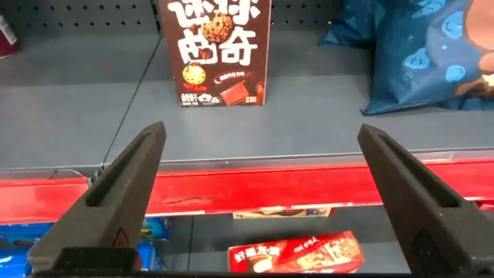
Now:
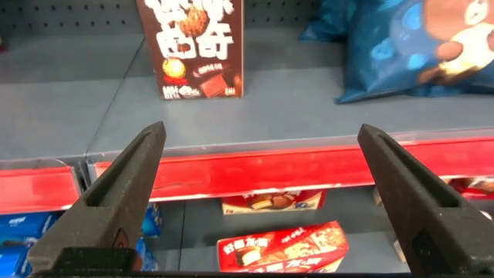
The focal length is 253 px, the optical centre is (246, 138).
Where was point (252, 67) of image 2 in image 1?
[272, 73]
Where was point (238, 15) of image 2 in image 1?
[265, 22]
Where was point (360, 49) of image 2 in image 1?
[392, 58]
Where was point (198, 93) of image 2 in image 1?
[218, 101]
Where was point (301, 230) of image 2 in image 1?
[314, 239]
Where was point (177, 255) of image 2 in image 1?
[186, 259]
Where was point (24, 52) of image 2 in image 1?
[39, 52]
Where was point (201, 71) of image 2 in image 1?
[222, 78]
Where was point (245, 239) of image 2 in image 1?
[256, 246]
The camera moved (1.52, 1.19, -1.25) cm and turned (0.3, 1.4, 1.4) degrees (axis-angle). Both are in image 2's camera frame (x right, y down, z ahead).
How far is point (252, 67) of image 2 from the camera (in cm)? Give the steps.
Match in image 1: (272, 73)
Lens distortion: small
Without the rotation = (272, 73) rotated by (-0.3, -1.4, -1.4) degrees = (264, 74)
Parallax in x = 264 - 252 = 12 px
Pixels from centre = 264 - 246 = 18 px
Depth = (focal length * move right - pixels from centre * move ahead) / parallax = (253 * 1.52 - 18 * (-1.25)) / 12 = (384.56 - (-22.5)) / 12 = 407.06 / 12 = 33.9 cm
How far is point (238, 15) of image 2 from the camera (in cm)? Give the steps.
Match in image 1: (265, 22)
Lens distortion: small
Without the rotation = (265, 22) rotated by (-0.3, -1.4, -1.4) degrees = (256, 23)
Parallax in x = 256 - 238 = 18 px
Pixels from centre = 256 - 246 = 10 px
Depth = (focal length * move right - pixels from centre * move ahead) / parallax = (253 * 1.52 - 10 * (-1.25)) / 18 = (384.56 - (-12.5)) / 18 = 397.06 / 18 = 22.1 cm
